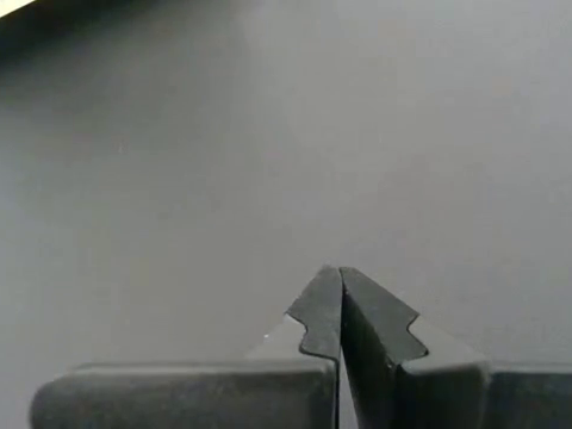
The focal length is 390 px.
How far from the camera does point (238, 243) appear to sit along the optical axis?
221 millimetres

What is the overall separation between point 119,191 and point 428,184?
195 mm

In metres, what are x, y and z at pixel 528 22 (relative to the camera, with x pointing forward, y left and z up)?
(0.240, -0.155, 0.123)

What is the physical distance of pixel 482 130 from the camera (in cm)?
21.3

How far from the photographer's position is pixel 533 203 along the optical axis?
188 mm

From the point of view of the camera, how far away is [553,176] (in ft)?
0.63

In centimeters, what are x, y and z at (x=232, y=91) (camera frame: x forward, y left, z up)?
(27.8, 3.7, 8.8)

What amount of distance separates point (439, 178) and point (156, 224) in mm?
167

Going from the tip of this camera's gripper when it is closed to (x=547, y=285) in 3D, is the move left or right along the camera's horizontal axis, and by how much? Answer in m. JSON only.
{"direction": "right", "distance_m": 0.103}

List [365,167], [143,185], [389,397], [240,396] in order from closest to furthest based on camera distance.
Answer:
[240,396]
[389,397]
[365,167]
[143,185]

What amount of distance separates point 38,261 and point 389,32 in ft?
0.91

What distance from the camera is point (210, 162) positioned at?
0.830 ft

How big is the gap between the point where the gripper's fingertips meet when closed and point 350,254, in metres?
0.09

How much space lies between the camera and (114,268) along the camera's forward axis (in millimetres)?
234

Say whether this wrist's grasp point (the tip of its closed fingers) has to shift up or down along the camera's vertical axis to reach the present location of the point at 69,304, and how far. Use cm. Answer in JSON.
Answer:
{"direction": "down", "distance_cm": 3.3}

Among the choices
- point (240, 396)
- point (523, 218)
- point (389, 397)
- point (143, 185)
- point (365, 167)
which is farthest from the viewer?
point (143, 185)

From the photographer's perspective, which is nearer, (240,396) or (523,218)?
(240,396)

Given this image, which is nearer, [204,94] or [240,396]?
[240,396]

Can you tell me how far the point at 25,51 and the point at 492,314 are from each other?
43.9 cm

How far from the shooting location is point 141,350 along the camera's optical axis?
20.6 cm

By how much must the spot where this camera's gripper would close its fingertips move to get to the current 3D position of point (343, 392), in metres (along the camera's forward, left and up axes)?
(0.061, -0.010, -0.060)

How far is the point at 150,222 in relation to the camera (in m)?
0.24

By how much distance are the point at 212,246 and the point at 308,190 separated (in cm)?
6.3

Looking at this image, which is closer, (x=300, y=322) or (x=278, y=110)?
(x=300, y=322)

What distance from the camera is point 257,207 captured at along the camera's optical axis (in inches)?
8.97

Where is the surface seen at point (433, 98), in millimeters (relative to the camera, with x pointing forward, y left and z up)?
(232, -90, 71)

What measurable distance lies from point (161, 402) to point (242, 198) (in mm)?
201
